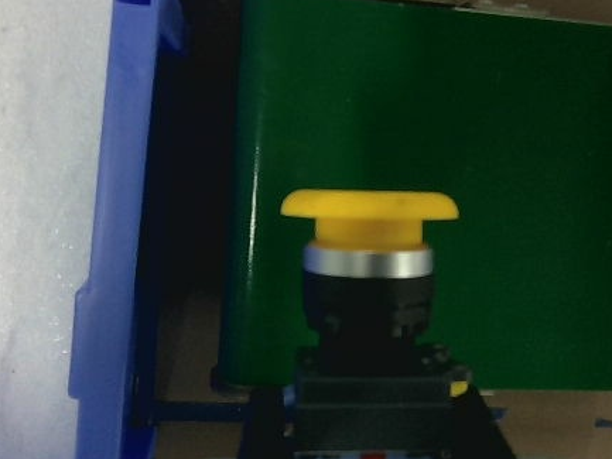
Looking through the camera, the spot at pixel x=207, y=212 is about 31.2 cm away.
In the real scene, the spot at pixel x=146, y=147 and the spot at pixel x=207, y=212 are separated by 14.3 cm, point to point.
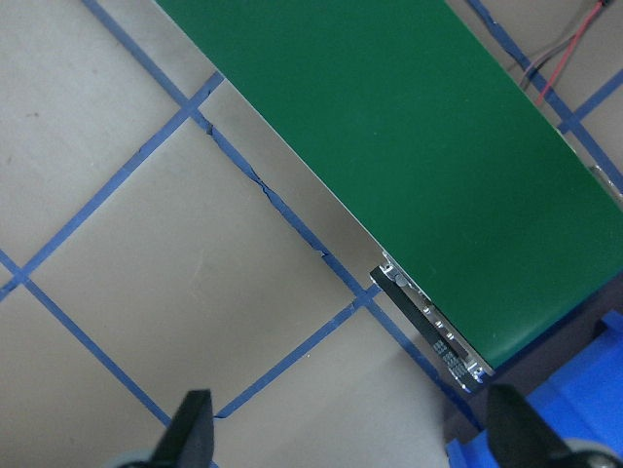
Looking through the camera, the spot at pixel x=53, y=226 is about 43.6 cm away.
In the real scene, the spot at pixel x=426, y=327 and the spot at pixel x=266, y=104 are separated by 21.8 cm, point to point.
